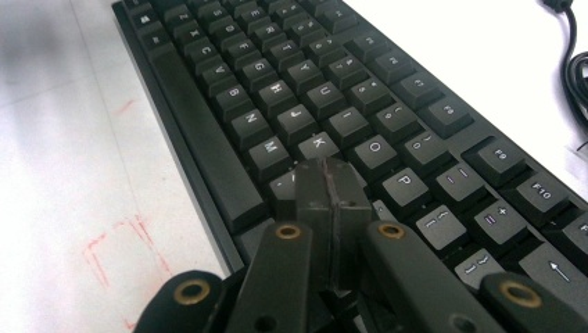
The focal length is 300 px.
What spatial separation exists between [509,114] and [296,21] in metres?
0.128

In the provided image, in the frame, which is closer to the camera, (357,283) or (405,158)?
(357,283)

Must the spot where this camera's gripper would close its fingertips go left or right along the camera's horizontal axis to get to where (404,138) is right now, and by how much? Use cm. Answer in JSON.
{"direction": "right", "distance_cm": 4.0}

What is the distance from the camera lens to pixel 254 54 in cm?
16.1

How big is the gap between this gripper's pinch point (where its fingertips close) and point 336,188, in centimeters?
2.9

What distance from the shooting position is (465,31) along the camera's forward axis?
0.637 feet

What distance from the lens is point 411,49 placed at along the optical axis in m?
0.187

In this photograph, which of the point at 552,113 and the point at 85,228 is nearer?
the point at 85,228

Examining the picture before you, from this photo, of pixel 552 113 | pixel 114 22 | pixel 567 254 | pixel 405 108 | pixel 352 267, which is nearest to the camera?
pixel 352 267

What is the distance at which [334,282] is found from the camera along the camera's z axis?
7.8 cm

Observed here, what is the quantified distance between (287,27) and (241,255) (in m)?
0.132

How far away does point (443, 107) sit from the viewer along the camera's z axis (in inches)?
5.30

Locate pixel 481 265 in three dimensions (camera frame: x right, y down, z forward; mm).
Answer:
(63, 33, 100)

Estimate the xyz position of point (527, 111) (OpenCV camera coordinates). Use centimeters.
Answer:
(12.6, -3.0, 16.0)

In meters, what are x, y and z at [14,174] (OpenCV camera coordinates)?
(-0.141, 0.004, 0.152)

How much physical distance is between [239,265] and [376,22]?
17.8 centimetres

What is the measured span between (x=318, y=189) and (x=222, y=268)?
0.065 meters

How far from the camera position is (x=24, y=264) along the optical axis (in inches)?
5.05

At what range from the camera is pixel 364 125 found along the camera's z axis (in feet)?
0.432

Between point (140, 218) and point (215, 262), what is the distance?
0.139 ft

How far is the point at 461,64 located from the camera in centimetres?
17.9

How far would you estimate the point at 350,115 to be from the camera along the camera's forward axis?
13.5 centimetres

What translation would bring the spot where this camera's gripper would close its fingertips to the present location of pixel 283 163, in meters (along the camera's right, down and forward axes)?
(-0.013, -0.010, 0.014)

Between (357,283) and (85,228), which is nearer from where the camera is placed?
(357,283)

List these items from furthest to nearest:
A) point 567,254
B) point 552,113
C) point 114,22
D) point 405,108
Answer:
point 114,22 → point 552,113 → point 405,108 → point 567,254

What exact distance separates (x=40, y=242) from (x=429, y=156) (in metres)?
0.172

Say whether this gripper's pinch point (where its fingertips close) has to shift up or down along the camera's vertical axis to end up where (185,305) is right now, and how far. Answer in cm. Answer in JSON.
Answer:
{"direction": "down", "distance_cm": 1.6}
